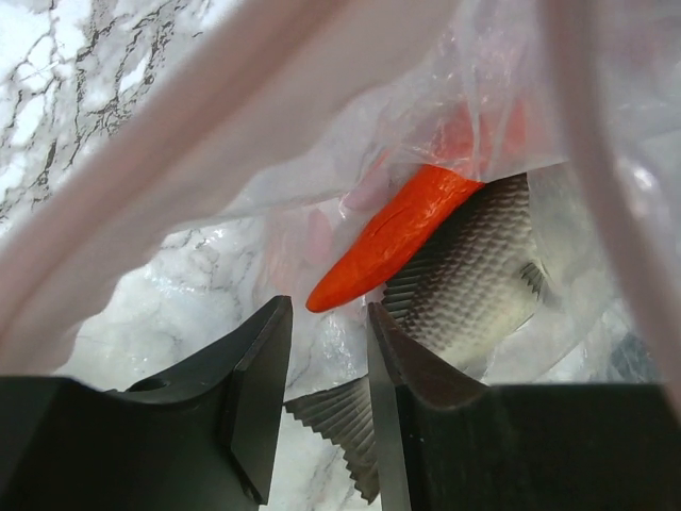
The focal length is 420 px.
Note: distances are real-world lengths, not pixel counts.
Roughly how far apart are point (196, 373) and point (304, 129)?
15.0 centimetres

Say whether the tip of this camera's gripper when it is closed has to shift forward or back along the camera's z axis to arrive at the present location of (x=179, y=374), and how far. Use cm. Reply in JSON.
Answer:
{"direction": "back", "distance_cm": 6.7}

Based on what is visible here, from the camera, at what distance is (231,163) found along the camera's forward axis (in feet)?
0.650

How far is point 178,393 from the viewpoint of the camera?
0.068 m

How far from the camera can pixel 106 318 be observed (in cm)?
19.6

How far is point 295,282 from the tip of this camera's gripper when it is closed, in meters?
0.064

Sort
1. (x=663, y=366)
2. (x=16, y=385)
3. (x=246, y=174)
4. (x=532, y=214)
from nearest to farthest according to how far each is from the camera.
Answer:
(x=16, y=385)
(x=532, y=214)
(x=246, y=174)
(x=663, y=366)

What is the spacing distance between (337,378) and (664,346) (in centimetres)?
19.6

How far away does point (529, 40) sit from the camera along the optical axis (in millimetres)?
210

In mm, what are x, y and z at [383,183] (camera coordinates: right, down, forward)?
(19, -37, 202)

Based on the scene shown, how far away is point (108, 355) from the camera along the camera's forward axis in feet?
0.649

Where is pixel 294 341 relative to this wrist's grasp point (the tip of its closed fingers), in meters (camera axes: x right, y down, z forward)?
(-0.019, 0.023, 0.066)

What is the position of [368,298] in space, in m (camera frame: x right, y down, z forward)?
(0.013, 0.019, 0.207)

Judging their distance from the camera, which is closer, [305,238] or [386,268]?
[386,268]

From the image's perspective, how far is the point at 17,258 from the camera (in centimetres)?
18.5

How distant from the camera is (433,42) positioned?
0.205 meters

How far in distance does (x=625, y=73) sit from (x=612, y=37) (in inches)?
0.78

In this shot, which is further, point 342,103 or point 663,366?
point 663,366

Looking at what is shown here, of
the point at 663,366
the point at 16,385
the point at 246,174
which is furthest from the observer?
the point at 663,366

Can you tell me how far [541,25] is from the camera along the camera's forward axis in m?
0.212

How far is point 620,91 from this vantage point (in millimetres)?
219

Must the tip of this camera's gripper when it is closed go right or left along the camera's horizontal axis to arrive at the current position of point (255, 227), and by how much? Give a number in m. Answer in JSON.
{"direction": "left", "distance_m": 0.036}

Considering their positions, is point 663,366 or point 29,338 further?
point 663,366

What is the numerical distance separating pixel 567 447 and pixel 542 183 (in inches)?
6.94

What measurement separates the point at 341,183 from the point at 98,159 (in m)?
0.111

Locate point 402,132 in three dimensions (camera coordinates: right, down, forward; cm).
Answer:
(2.9, -6.2, 20.0)

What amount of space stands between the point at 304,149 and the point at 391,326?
0.119 metres
